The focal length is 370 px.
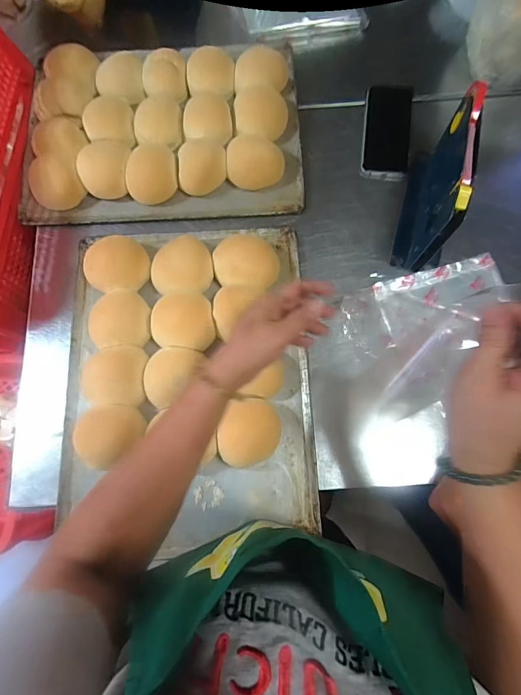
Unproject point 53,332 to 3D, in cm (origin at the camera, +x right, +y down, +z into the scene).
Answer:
(-30.6, -2.3, 54.4)

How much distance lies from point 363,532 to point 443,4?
130.9 cm

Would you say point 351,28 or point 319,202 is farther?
point 351,28

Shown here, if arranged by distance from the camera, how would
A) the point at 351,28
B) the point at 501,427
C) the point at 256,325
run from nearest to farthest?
the point at 501,427
the point at 256,325
the point at 351,28

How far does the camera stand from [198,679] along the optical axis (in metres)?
0.181

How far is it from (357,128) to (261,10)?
28.4cm

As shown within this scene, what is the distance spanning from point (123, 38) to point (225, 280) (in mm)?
619

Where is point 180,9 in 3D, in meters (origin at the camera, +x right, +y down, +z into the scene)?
(-0.165, -0.696, 0.758)

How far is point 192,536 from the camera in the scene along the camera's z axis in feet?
1.494

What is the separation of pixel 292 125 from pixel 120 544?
640 millimetres

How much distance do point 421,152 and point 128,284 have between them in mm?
516

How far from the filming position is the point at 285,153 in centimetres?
60.2

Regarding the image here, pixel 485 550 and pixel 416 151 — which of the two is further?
pixel 416 151

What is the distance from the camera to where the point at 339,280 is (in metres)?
0.553

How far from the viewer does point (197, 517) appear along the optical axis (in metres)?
0.462

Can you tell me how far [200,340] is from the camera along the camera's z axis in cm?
48.5

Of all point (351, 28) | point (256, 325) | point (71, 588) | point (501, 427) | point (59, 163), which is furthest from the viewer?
point (351, 28)

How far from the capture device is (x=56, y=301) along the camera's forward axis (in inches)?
22.19

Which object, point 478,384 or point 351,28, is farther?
point 351,28

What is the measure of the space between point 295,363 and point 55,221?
44.4 centimetres

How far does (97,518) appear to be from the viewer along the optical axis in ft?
0.932

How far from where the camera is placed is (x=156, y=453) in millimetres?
321

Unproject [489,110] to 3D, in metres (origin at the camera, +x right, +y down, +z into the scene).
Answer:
(0.472, -0.489, 0.759)
